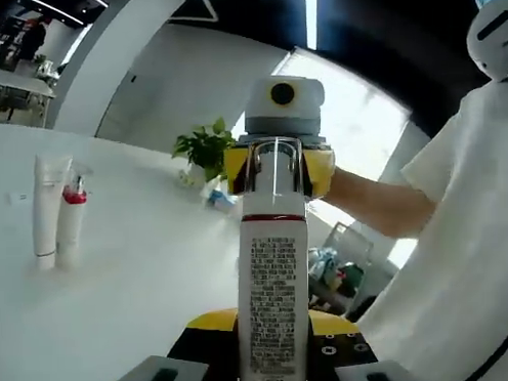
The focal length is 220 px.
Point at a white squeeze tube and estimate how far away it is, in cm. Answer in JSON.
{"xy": [273, 319], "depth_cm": 7.9}
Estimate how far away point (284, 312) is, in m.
0.079
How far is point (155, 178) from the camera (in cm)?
84.0
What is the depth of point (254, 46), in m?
2.201
